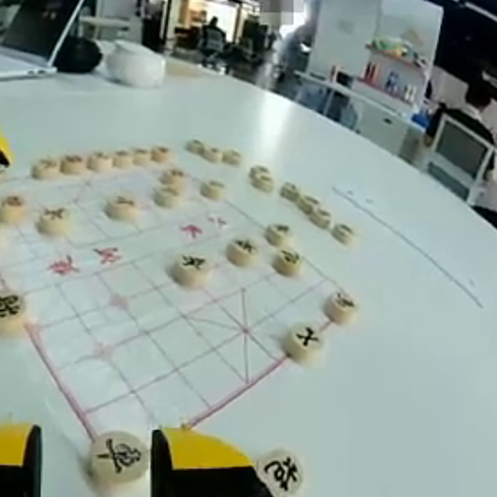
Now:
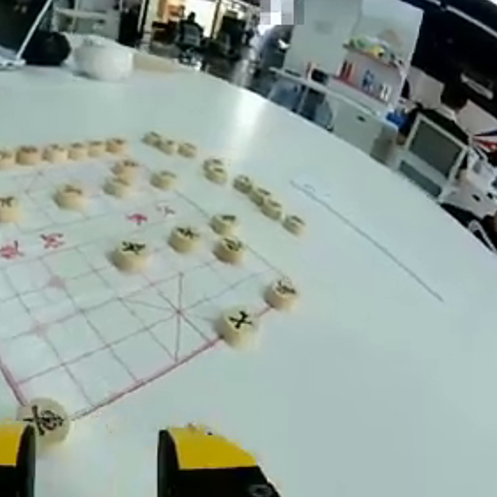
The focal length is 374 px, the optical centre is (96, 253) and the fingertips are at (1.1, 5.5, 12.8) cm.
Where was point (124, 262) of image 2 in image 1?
[185, 277]
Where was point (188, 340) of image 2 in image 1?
[256, 360]
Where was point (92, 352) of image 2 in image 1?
[162, 377]
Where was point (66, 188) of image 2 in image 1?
[117, 199]
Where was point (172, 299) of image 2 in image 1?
[237, 317]
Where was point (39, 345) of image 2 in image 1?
[104, 370]
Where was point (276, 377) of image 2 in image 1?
[343, 395]
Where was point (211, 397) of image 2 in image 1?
[282, 420]
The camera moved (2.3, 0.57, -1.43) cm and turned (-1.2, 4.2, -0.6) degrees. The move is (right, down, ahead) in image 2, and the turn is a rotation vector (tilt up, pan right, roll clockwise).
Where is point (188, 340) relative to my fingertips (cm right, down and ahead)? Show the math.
Match in image 1: (256, 360)
Lens distortion: too large to triangulate
Depth ≈ 23.3 cm
Right of the camera ≈ 6.0 cm
Down from the camera ≈ 5.6 cm
From the fingertips = (right, down, depth) − fingertips = (6.0, 5.6, 23.3) − (1.1, 5.5, 12.8) = (4.9, 0.1, 10.5) cm
Would the fingertips close on that exact spot? no
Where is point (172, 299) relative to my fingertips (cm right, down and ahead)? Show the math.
Match in image 1: (237, 317)
Lens distortion: too large to triangulate
Depth ≈ 26.0 cm
Right of the camera ≈ 5.4 cm
Down from the camera ≈ 3.3 cm
From the fingertips = (right, down, depth) − fingertips = (5.4, 3.3, 26.0) − (1.1, 5.5, 12.8) = (4.3, -2.2, 13.2) cm
Would the fingertips close on that exact spot? no
